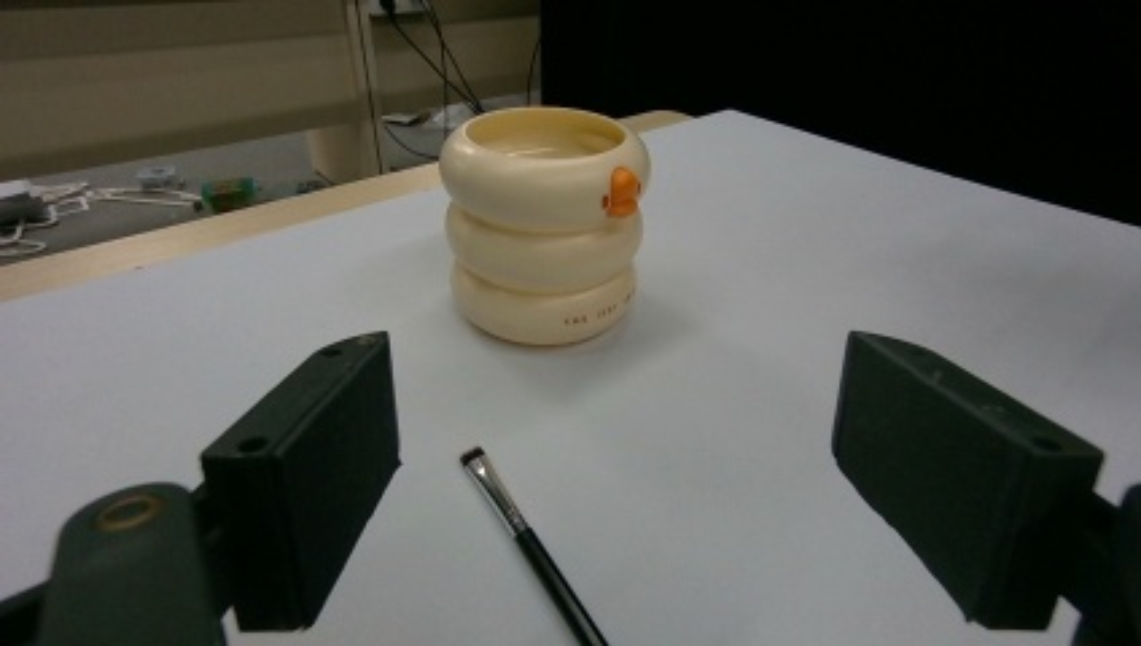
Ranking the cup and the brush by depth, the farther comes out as the cup.
